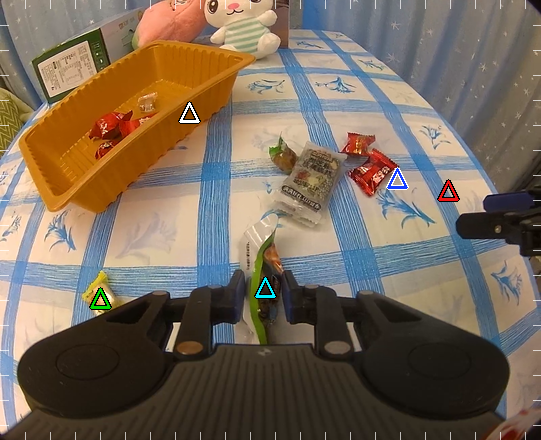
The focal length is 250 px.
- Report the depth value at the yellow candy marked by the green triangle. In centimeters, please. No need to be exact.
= 16
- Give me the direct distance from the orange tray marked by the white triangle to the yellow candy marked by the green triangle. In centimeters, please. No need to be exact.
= 20
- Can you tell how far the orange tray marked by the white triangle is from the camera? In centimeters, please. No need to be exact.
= 24
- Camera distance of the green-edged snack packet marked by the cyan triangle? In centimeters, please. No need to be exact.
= 14
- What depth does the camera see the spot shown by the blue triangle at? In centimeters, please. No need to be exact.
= 24
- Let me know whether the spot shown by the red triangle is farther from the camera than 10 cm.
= yes
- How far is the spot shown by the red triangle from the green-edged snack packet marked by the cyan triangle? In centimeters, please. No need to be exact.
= 24
